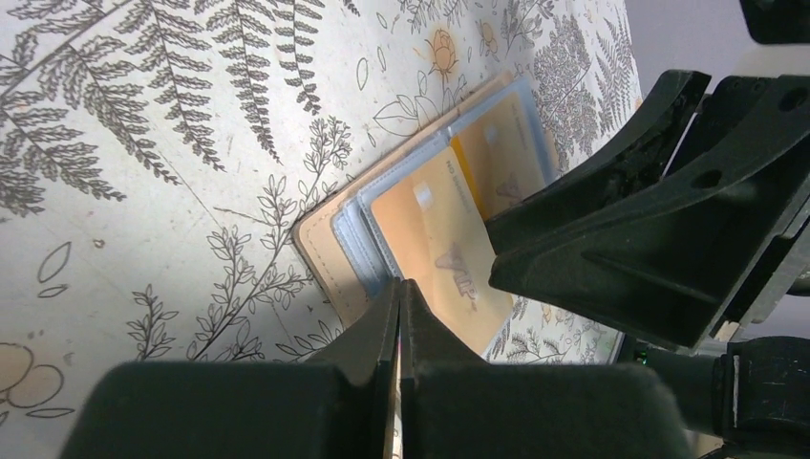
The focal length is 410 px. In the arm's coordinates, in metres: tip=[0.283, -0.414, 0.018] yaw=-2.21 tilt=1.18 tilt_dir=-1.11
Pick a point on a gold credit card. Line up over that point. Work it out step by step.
Gold credit card: at (429, 219)
Spot straight below the gripper: (382, 285)
Offset right in the image: about 0.016 m
Offset up in the image: about 0.026 m
Image right, in the arm's axes = (cos(yaw), sin(yaw)) = (cos(-2.21), sin(-2.21)) = (-0.597, -0.803)
Image up, in the arm's axes = (-sin(yaw), cos(yaw)) = (0.803, -0.597)
Move = offset right * image right + offset up * image up = 0.016 * (-0.597, -0.803) + 0.026 * (0.803, -0.597) = (0.011, -0.028) m
Goal = tip + move = (0.283, -0.414) + (0.011, -0.028) = (0.294, -0.442) m
Length of the move = sqrt(0.011^2 + (-0.028)^2) = 0.030 m
Lined up already (within 0.02 m)? 0.030 >= 0.02, so no
